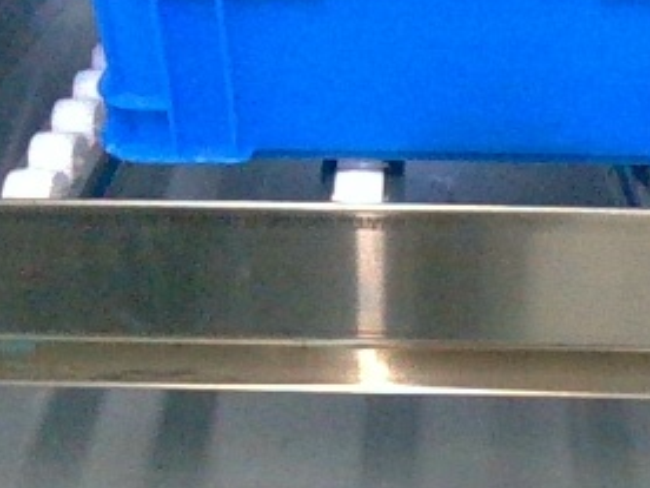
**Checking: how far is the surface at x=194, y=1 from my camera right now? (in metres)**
Approximately 0.381 metres.

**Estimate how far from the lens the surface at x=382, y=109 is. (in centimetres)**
Approximately 40.3 centimetres.

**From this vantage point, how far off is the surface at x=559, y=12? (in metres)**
Approximately 0.368 metres.

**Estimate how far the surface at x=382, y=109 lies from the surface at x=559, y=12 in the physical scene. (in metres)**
Approximately 0.081 metres.

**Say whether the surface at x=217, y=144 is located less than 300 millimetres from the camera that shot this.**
Nope.

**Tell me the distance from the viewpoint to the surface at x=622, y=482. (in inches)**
Approximately 28.2 inches.

